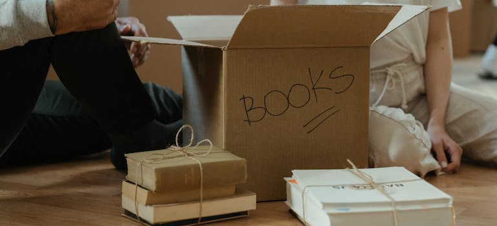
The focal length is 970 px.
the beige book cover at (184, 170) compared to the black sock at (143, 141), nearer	beige book cover
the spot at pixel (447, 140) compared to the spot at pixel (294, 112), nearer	spot at pixel (294, 112)
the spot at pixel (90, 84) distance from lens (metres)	2.1
